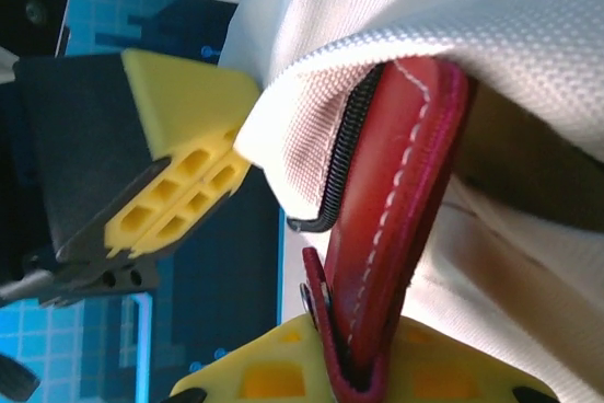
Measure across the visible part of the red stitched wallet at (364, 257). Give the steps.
Physical span ≈ 4.6 cm
Opposite edges: (330, 378), (421, 57)
Apparent span = √((421 - 330)² + (378 - 57)²) = 334 px
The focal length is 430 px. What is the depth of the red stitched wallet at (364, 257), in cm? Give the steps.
Distance from the camera = focal length × physical span / apparent span = 430 × 4.6 / 334 = 5.9 cm
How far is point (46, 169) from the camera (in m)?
0.112
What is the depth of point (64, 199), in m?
0.110
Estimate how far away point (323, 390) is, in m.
0.062
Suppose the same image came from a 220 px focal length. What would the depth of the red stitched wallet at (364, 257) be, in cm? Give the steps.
Distance from the camera = focal length × physical span / apparent span = 220 × 4.6 / 334 = 3.0 cm
